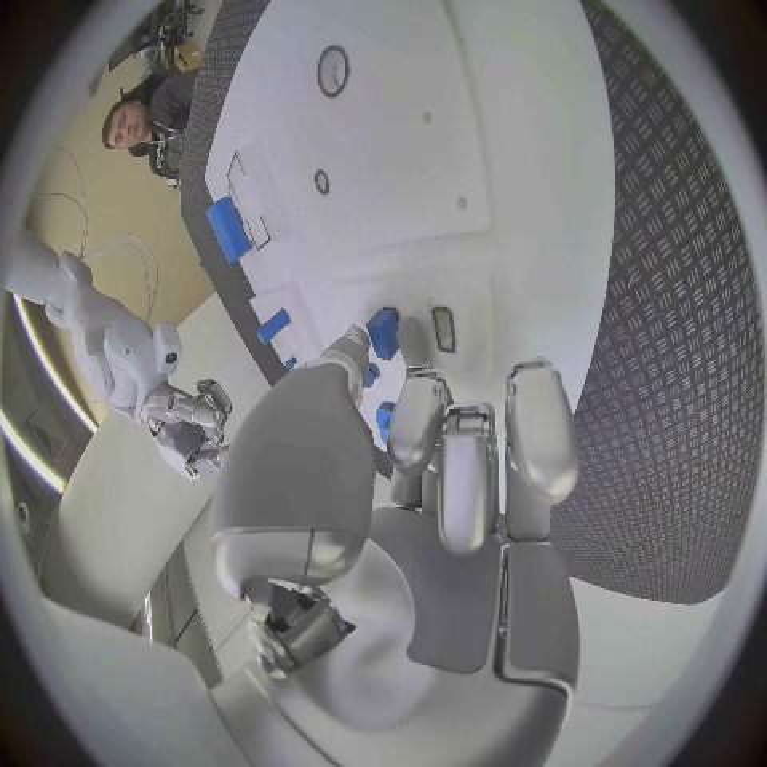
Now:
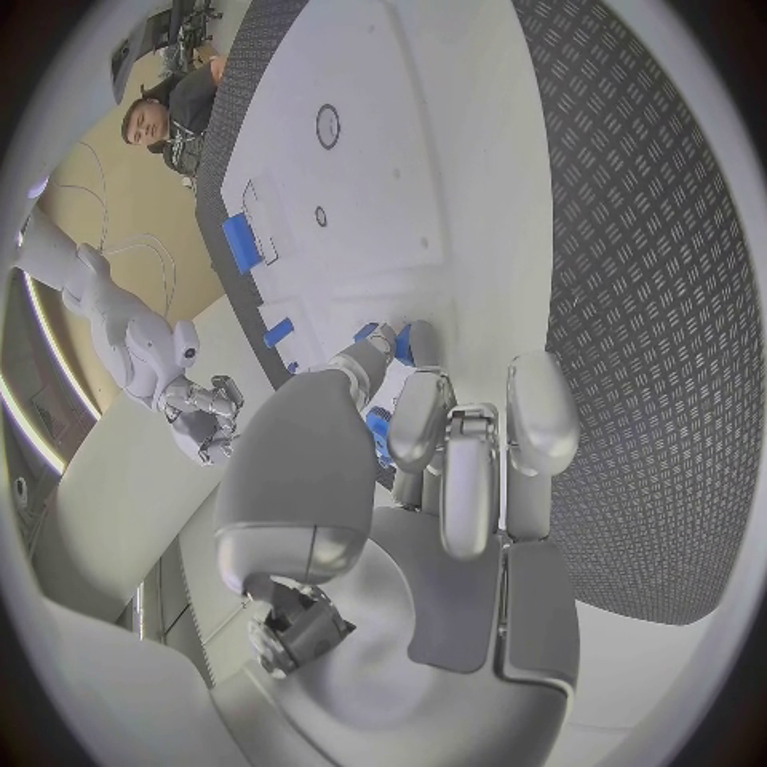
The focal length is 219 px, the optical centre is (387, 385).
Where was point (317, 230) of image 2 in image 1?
[317, 201]
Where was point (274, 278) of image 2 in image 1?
[266, 265]
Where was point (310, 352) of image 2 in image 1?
[310, 345]
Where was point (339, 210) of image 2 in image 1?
[347, 170]
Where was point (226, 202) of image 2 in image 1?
[210, 186]
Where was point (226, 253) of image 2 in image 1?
[213, 245]
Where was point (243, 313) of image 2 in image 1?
[235, 310]
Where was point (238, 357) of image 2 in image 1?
[232, 356]
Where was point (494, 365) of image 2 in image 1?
[539, 353]
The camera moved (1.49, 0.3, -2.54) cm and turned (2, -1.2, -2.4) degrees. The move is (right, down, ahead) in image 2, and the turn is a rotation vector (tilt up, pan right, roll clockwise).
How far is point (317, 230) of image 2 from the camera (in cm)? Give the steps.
Same point in image 1: (317, 201)
Lens distortion: too large to triangulate
Depth: about 14.3 cm
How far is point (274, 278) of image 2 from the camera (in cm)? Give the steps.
Same point in image 1: (266, 265)
Lens distortion: too large to triangulate
Depth: about 23.2 cm
